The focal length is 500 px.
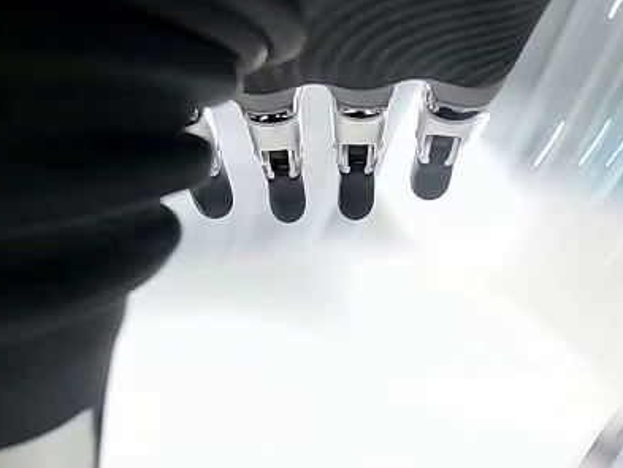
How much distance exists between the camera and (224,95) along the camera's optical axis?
0.057 meters

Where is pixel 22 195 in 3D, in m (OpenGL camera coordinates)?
(-0.025, 0.003, -0.045)

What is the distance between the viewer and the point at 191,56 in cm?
5.0

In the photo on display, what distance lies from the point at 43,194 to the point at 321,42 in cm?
3.9

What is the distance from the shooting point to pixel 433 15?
0.061 m

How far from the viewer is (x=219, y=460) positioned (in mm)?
904

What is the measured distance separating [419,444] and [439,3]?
102.8 cm

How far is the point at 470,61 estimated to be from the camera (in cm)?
7.0

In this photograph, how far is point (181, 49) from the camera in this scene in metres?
0.049

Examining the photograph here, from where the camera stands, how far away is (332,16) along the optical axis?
0.202ft

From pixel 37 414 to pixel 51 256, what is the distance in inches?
0.71

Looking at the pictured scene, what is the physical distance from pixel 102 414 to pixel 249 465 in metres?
0.929

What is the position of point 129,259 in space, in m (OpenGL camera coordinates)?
(-0.020, -0.003, -0.055)

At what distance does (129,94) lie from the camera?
48mm

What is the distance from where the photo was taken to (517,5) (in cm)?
6.0

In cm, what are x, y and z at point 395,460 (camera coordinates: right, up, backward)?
(16.0, -43.3, -94.2)

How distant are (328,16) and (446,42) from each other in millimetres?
16

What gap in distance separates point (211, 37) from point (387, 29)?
0.025 metres
